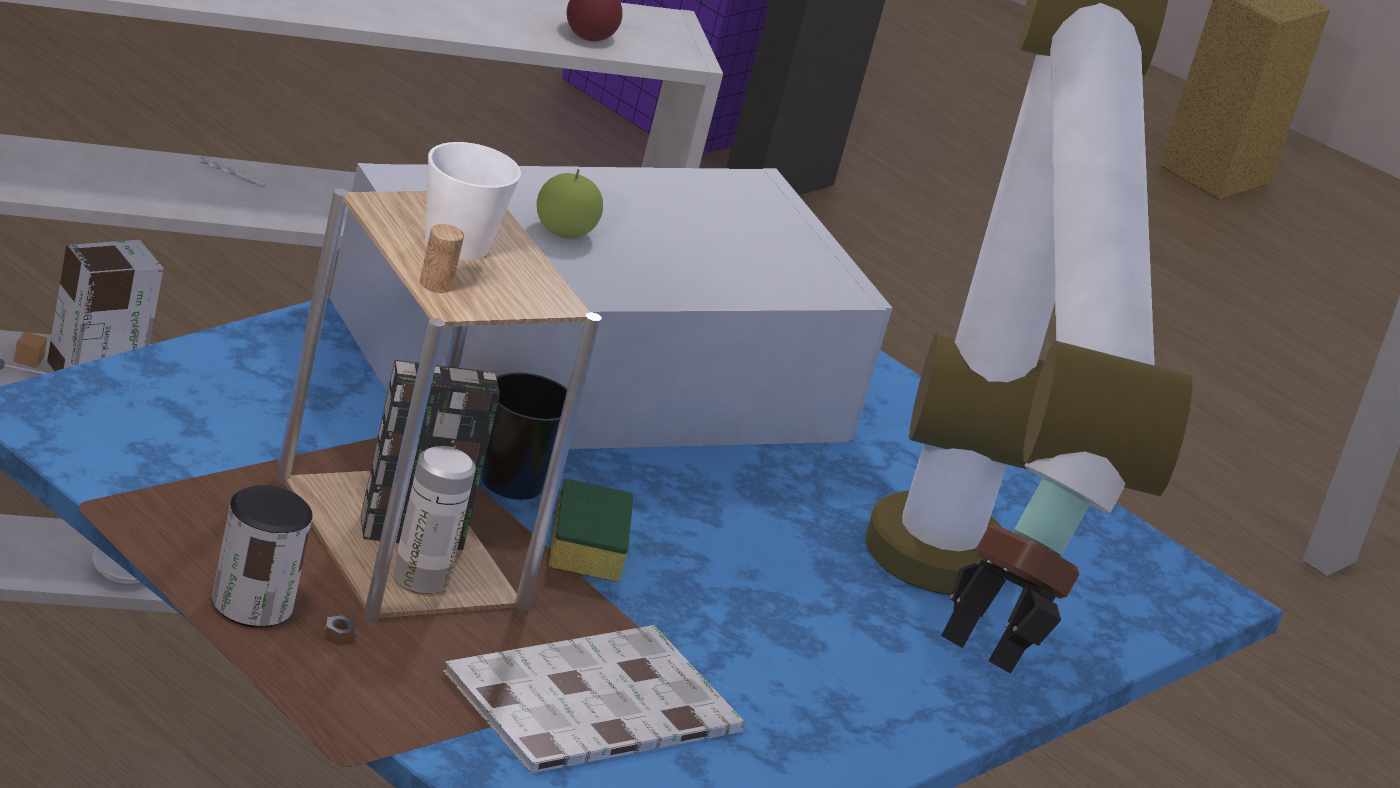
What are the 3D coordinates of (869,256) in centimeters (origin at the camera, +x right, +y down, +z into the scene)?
(27.4, -22.2, 594.1)

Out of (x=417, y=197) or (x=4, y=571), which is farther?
(x=4, y=571)

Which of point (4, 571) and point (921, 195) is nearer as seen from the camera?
point (4, 571)

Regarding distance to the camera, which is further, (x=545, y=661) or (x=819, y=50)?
(x=819, y=50)

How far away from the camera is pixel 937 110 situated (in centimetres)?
650.4

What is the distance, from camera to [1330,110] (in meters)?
6.748

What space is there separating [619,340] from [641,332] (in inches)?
0.94

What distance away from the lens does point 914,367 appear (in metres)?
5.646

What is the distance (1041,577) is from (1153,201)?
3371 mm

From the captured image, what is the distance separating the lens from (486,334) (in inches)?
140.89

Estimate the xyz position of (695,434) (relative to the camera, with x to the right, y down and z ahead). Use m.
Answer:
(-0.005, 0.041, 3.753)

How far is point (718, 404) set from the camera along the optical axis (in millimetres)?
3744

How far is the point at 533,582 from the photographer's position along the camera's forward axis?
3.408 metres

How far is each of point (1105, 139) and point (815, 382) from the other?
0.583 m

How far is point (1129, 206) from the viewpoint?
3.253 m

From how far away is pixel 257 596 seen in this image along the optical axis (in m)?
3.277

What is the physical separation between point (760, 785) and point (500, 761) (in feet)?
0.778
